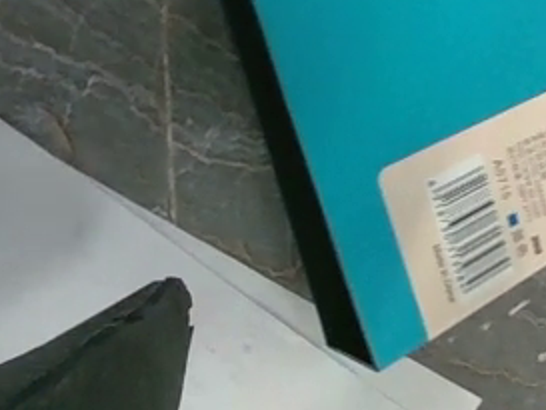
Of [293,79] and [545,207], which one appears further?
[545,207]

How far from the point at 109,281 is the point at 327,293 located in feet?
0.169

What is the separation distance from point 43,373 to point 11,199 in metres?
0.065

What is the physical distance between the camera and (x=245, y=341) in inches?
7.53

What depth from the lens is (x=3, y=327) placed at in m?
0.166

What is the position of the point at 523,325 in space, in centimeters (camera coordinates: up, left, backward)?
(-3.4, -7.1, -23.6)

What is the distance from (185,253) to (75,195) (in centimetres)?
2.5

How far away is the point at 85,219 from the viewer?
0.172m

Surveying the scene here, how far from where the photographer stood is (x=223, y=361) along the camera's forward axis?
0.620 ft

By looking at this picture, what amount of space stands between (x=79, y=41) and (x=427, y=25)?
2.88 inches

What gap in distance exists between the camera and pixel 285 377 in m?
0.197

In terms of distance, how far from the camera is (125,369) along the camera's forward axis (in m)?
0.122

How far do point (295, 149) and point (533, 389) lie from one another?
106mm

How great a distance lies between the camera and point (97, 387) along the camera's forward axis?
11.3 centimetres

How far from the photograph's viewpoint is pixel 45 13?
16.5cm

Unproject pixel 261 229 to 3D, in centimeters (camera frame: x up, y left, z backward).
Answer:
(-0.5, 0.2, -19.2)

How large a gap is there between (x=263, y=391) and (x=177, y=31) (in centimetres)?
8.0

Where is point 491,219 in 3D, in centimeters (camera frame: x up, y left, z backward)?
(-0.3, -5.2, -20.0)

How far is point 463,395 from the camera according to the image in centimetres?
22.7
